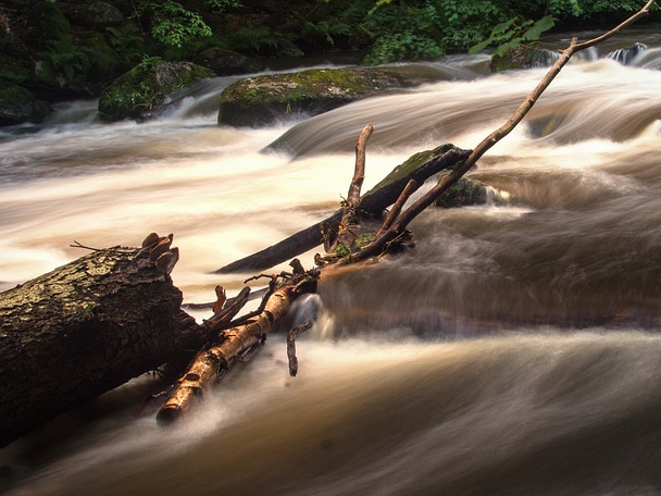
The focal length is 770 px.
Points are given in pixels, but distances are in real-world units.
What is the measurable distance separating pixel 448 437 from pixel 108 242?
4.63 meters

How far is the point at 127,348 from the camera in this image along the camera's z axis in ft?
12.7

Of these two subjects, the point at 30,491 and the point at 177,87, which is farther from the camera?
the point at 177,87

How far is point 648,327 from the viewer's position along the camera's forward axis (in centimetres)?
397

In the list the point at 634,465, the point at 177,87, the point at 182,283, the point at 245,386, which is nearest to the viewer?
the point at 634,465

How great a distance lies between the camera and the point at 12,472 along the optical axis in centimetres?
371

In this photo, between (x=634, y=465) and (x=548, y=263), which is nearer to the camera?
(x=634, y=465)

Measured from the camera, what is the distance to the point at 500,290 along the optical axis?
4.64 m

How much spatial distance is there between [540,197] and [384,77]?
6832 mm

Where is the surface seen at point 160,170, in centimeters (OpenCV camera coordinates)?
(-220, -105, 1059)

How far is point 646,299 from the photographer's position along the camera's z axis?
4.18 m

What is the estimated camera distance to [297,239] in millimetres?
5859

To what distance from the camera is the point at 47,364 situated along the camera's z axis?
3.59 metres

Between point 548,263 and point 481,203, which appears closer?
point 548,263

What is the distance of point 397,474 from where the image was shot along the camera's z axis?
3.27 meters

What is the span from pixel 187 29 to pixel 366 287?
12.4 metres

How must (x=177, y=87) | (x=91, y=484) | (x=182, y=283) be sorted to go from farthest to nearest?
(x=177, y=87) > (x=182, y=283) > (x=91, y=484)

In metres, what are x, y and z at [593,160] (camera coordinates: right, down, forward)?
(2.58, -0.86, 7.26)

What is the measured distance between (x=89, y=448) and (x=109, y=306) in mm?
664

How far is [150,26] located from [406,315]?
14.4 metres

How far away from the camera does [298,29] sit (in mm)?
17980

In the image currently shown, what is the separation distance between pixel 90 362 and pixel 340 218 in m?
2.54

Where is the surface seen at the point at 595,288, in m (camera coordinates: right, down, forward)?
(1.57, 0.24, 4.41)
